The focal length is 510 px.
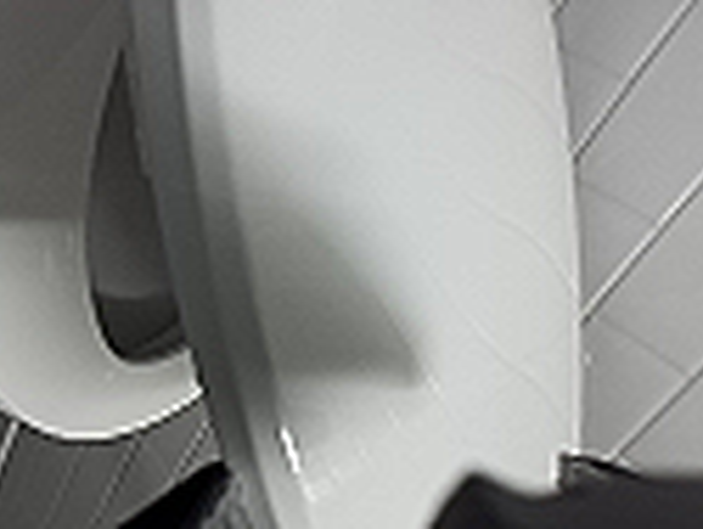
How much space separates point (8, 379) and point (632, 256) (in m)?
0.42

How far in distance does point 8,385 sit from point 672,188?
0.45m

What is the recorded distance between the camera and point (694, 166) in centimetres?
37.4

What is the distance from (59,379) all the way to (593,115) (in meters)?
0.41

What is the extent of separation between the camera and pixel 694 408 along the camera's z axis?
1.222 ft

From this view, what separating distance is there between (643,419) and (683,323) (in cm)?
7.5

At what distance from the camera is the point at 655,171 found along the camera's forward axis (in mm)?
385

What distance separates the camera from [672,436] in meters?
0.38

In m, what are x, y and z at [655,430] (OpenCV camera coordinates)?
(0.218, 0.120, 0.382)

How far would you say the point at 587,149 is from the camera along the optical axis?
0.41 meters

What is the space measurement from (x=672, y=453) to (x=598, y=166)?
21.5 cm

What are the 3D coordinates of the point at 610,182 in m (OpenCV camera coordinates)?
(0.192, -0.061, 0.398)

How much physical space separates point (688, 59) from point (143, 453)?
69.1cm

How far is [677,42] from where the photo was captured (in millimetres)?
377

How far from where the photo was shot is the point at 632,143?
0.39 m

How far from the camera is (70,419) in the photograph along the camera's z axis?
29.8 centimetres

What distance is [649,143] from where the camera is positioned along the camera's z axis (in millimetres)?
386

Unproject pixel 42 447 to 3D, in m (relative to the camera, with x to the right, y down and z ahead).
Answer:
(-0.484, 0.287, 0.738)
